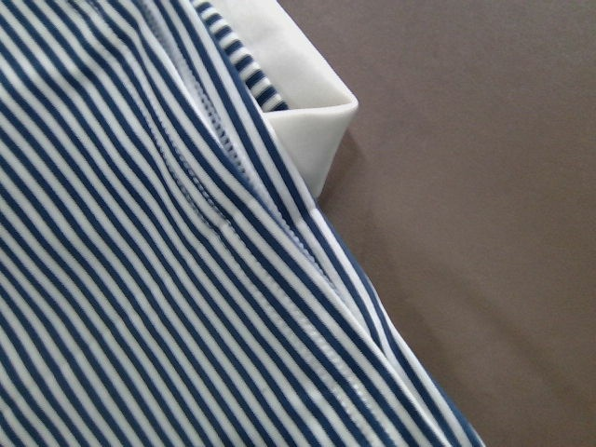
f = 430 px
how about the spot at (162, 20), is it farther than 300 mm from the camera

No.

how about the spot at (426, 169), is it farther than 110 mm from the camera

Yes.

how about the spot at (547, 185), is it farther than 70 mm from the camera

Yes.

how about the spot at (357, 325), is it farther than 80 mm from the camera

Yes.

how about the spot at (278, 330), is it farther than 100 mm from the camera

Yes.

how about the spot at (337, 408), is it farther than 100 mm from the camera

Yes.

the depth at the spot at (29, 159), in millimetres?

~149 mm.

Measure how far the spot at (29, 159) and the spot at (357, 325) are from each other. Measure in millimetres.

~125 mm.

